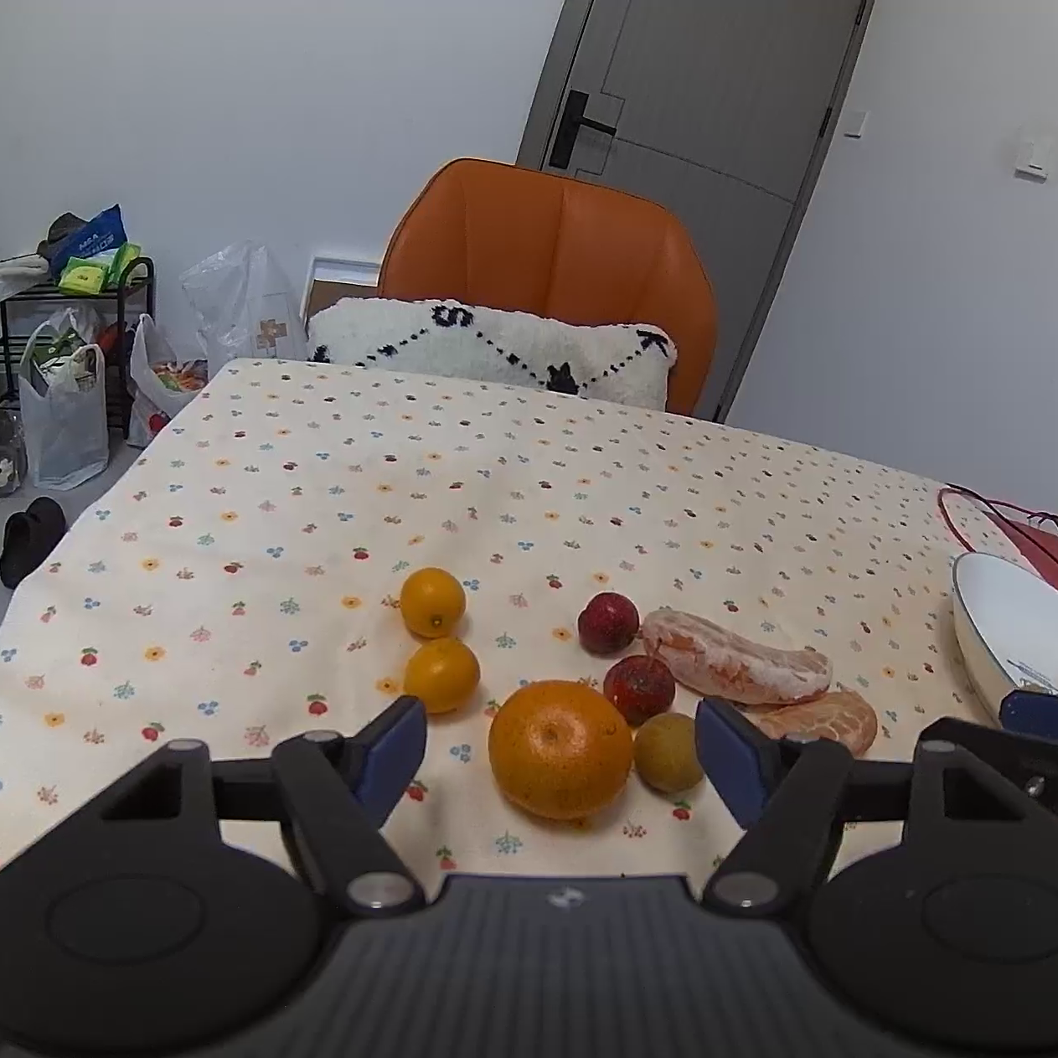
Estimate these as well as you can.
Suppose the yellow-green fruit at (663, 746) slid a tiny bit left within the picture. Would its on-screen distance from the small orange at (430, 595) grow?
No
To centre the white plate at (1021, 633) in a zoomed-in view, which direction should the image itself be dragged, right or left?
Left
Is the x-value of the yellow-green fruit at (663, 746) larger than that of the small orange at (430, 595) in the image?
Yes
